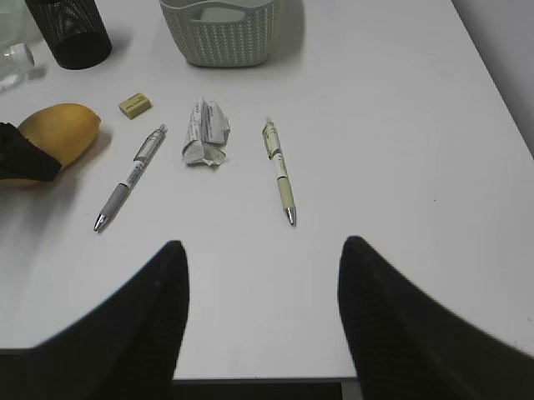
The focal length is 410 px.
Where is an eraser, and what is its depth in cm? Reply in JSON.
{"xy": [138, 103], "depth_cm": 49.2}
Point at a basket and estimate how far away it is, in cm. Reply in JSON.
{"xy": [215, 33], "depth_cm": 48.8}
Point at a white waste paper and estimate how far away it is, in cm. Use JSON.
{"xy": [209, 129], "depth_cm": 44.2}
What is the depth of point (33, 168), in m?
0.380
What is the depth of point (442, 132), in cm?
45.7
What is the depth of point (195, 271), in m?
0.367
